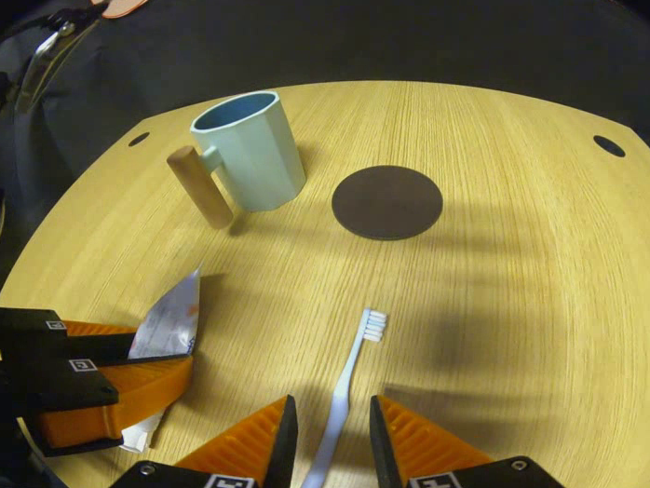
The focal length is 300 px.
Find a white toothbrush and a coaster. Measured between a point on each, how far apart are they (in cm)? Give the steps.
White toothbrush: at (372, 323), depth ≈ 17.6 cm
Coaster: at (385, 197), depth ≈ 23.2 cm
Offset across the image ≈ 10.5 cm
Depth offset = 23.2 - 17.6 = 5.6 cm
Straight-line distance = sqrt(offset across the image^2 + depth offset^2) = sqrt(10.5^2 + 5.6^2) = 11.9 cm
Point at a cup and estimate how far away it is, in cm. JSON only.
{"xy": [239, 129], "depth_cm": 17.4}
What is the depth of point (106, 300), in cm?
23.9
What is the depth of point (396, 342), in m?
0.170
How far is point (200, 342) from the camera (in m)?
0.194
